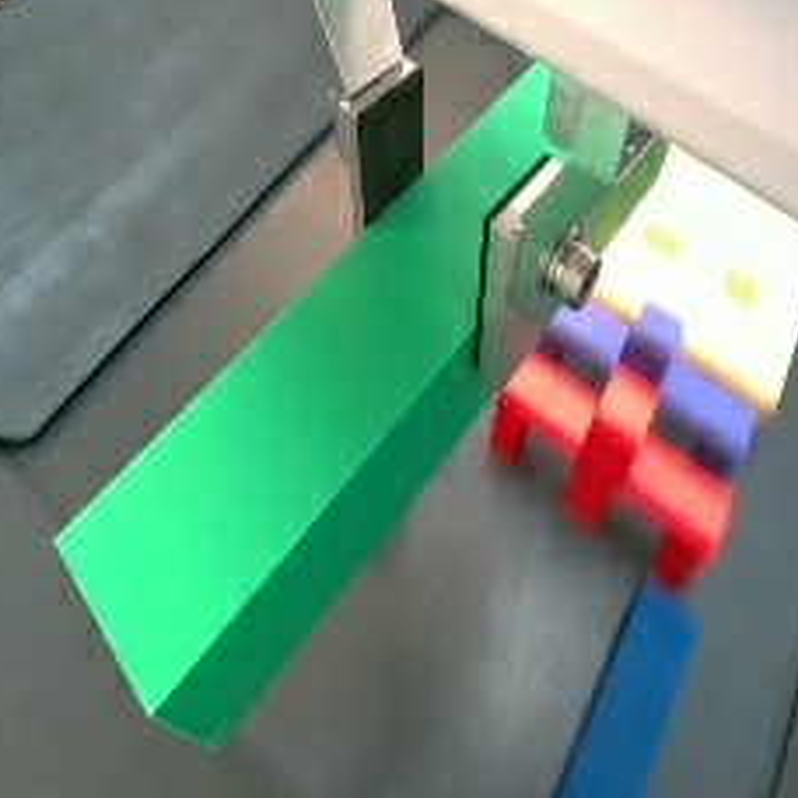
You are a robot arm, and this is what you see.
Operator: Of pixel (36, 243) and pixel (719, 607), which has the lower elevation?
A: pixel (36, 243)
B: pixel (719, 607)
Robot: B
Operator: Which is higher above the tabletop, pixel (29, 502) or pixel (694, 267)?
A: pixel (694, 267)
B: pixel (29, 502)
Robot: A
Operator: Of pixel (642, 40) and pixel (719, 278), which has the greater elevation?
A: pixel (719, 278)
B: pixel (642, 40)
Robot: B
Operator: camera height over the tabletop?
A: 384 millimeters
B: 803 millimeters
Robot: A
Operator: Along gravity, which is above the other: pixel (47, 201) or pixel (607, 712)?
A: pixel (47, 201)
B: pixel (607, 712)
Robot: A
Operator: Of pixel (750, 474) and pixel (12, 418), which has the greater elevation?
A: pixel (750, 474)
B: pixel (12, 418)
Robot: B
